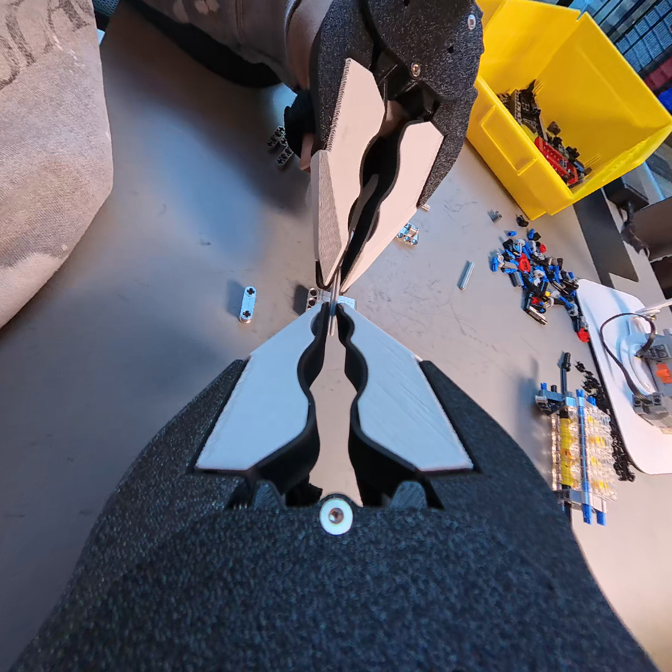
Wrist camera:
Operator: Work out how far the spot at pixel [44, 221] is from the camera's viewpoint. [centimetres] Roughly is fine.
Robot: 13
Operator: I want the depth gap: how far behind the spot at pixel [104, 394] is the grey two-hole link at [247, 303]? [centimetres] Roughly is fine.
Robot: 4
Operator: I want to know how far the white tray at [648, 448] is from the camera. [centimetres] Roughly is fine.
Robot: 30
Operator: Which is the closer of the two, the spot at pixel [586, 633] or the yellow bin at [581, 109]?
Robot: spot at pixel [586, 633]
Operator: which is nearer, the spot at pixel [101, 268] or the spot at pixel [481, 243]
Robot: spot at pixel [101, 268]
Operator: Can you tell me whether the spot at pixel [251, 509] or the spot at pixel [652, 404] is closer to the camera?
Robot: spot at pixel [251, 509]
